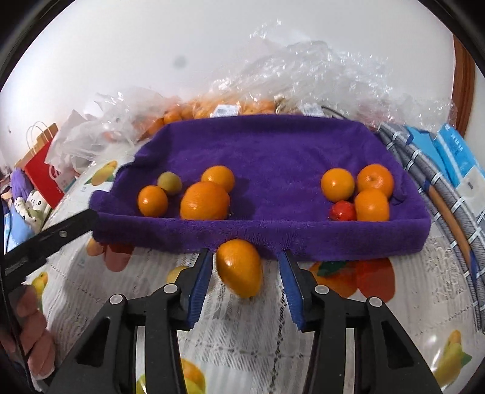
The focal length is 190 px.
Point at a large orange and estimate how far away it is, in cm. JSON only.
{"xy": [206, 200], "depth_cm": 14.1}
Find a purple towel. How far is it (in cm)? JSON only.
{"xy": [278, 158], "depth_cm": 23.2}
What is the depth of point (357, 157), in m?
0.22
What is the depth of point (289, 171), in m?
0.21
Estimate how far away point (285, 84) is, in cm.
30.8
